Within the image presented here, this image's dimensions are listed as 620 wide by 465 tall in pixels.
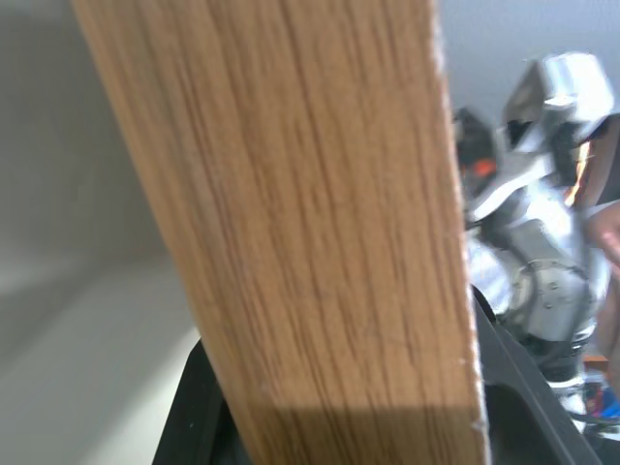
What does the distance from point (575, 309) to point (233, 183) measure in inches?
10.64

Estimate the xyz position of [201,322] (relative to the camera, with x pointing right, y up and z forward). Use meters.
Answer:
(-0.016, -0.013, 0.056)

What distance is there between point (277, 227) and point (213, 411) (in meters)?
0.03

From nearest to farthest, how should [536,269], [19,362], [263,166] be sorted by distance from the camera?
[263,166] → [19,362] → [536,269]

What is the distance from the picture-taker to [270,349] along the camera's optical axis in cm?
5.6

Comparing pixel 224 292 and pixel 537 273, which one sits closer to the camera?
pixel 224 292

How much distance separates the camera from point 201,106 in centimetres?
5.0

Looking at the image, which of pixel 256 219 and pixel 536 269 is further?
pixel 536 269

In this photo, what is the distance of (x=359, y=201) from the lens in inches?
2.02

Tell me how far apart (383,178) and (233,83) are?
2.3 cm

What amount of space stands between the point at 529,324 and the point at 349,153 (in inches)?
10.20

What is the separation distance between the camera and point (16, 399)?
81mm

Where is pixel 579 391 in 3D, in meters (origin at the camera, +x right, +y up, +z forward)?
(0.190, -0.111, 0.264)

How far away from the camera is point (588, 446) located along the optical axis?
55 millimetres

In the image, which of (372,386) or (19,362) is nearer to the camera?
(372,386)

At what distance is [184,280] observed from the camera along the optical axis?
5.6cm

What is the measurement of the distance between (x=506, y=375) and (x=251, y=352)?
0.04m

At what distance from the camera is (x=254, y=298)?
0.06 metres

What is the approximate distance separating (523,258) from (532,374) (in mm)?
206

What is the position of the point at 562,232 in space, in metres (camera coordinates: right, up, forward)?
(0.161, 0.002, 0.240)

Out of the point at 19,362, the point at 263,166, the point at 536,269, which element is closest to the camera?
the point at 263,166

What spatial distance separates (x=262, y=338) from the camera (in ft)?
0.18

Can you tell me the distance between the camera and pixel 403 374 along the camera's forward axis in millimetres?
56
